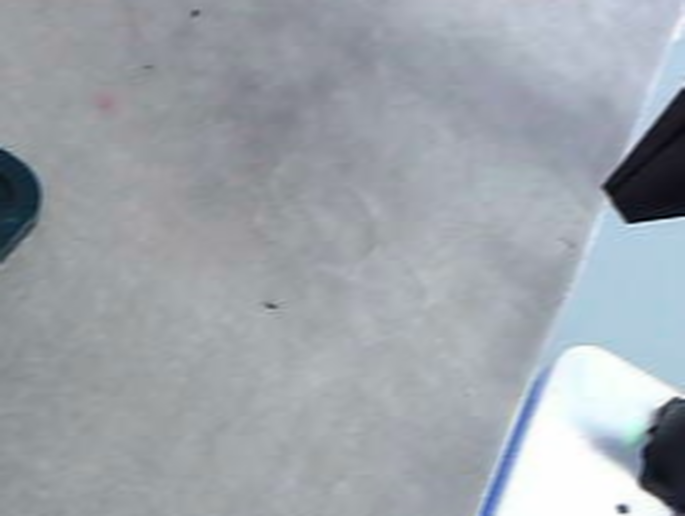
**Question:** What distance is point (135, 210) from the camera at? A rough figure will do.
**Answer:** 52 cm

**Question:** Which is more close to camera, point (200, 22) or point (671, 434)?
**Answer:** Point (671, 434)

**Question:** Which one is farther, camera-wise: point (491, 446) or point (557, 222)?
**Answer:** Point (557, 222)

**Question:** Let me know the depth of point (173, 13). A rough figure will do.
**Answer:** 61 cm

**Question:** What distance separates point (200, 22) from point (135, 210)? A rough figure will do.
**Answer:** 14 cm

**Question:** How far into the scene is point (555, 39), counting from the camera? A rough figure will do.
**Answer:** 72 cm

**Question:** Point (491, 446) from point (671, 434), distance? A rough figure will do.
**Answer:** 8 cm

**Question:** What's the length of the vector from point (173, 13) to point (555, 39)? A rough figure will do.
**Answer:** 25 cm

